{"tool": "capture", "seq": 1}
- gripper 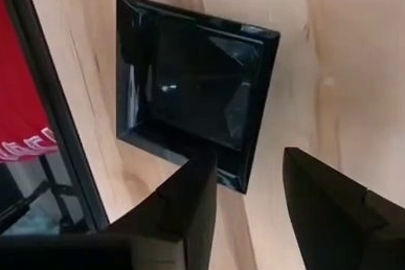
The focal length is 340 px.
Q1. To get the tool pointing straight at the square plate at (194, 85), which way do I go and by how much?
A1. left 0.021 m, then up 0.015 m

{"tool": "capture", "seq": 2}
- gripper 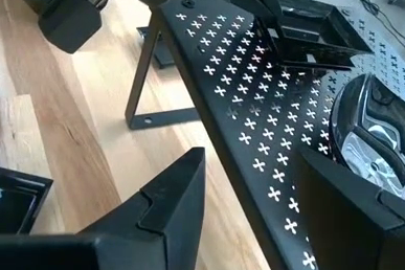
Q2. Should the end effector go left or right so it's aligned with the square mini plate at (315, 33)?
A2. right

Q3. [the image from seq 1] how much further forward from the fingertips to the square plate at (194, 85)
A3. 0.030 m

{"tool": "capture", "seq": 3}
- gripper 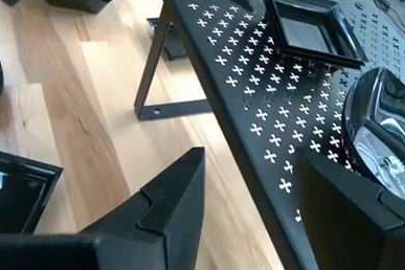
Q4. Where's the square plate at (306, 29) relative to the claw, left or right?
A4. right

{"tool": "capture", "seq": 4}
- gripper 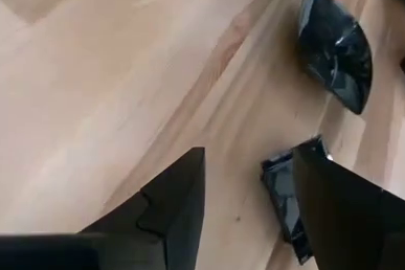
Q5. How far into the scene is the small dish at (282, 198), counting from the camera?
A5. 0.206 m

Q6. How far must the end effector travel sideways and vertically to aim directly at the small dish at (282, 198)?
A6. right 0.026 m, then down 0.071 m

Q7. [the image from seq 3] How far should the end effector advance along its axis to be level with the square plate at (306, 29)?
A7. 0.147 m

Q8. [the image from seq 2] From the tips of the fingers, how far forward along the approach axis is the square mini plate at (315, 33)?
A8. 0.149 m

